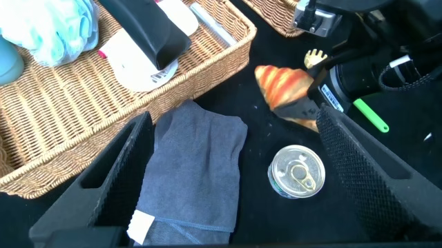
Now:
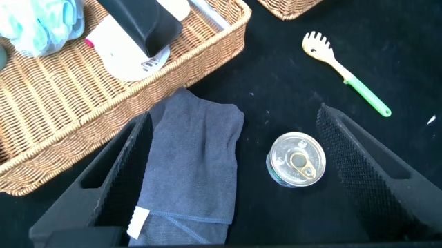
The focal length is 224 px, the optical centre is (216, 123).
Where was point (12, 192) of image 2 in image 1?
[23, 195]
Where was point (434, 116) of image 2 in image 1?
[430, 133]
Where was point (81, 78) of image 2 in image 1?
[93, 87]
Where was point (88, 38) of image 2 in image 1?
[101, 49]
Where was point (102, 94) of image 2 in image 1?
[112, 103]
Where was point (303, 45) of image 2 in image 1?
[305, 61]
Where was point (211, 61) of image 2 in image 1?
[217, 75]
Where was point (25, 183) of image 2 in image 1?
[36, 187]
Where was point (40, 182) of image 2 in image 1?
[50, 186]
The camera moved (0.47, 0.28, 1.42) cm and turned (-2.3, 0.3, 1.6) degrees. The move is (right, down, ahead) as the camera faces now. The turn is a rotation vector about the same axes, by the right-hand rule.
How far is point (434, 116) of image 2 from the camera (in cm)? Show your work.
In image 1: (430, 133)
Lens distortion: small
Without the rotation = (430, 133) rotated by (2.3, -0.3, -1.6) degrees = (428, 118)
Disparity in x = 428 − 434 = -6 px, too small to triangulate
Depth by eye ≈ 32.7 cm
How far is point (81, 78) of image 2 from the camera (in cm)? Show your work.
In image 1: (93, 87)
Lens distortion: small
Without the rotation = (93, 87) rotated by (2.3, -0.3, -1.6) degrees = (90, 81)
Disparity in x = 90 − 81 = 9 px, too small to triangulate
Depth by eye ≈ 34.2 cm
